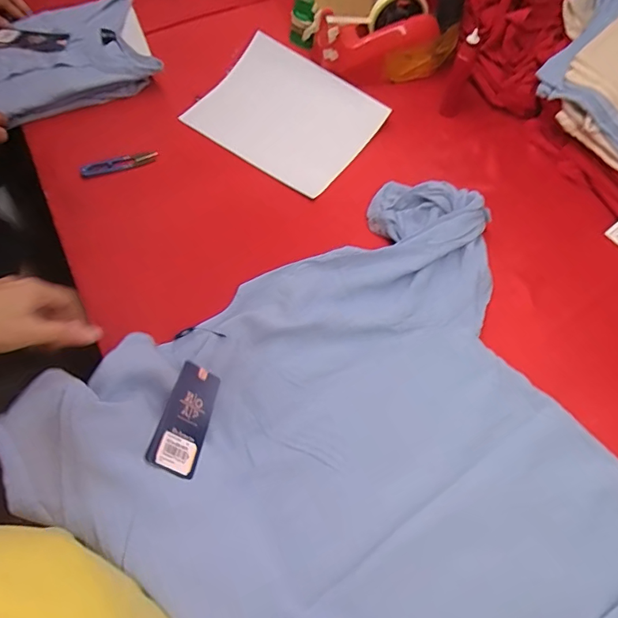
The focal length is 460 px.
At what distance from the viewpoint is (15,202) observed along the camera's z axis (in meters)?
0.906

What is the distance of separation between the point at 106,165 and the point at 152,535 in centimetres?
49.1

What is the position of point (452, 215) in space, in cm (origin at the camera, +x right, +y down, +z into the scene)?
(18.5, -12.1, 59.4)

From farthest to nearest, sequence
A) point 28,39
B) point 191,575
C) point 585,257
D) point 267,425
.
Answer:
1. point 28,39
2. point 585,257
3. point 267,425
4. point 191,575

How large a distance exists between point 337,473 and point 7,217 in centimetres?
78.8

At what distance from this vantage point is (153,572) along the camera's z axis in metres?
0.379

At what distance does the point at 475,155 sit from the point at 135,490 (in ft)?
2.098

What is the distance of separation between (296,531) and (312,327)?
0.216 m

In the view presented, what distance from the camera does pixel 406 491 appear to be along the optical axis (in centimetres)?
47.4

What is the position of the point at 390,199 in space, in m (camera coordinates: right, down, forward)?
(0.109, -0.146, 0.614)

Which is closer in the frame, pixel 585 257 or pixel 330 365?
pixel 330 365

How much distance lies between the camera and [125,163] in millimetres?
649

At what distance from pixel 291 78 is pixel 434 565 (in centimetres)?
67.5

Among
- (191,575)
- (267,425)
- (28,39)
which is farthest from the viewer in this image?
(28,39)

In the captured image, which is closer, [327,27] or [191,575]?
[191,575]

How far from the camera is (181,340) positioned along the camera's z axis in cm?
52.4

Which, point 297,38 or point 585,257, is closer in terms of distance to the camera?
point 585,257

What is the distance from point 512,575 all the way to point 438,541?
0.242 feet

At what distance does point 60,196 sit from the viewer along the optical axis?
647mm

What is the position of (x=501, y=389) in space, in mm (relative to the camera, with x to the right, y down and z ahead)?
(220, 92, 524)

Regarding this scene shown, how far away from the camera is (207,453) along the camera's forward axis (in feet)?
1.463

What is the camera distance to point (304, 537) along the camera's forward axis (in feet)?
1.450

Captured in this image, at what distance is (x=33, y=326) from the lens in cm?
40.0
